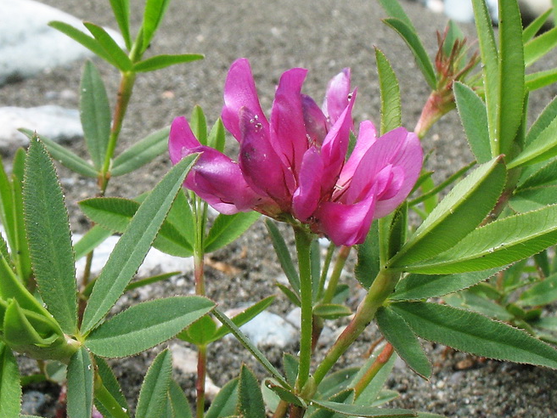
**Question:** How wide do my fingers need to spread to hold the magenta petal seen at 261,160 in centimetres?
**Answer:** It measures about 0.7 centimeters.

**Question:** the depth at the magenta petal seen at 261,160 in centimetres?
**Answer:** Roughly 19.5 centimeters from the viewpoint.

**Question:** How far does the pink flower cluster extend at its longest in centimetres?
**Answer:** Estimated 4.5 centimeters.

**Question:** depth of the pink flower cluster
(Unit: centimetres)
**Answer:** The pink flower cluster sits about 20.0 centimeters away.

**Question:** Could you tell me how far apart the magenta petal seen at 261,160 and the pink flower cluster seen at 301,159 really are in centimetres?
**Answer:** Looks like 0.9 centimeters.

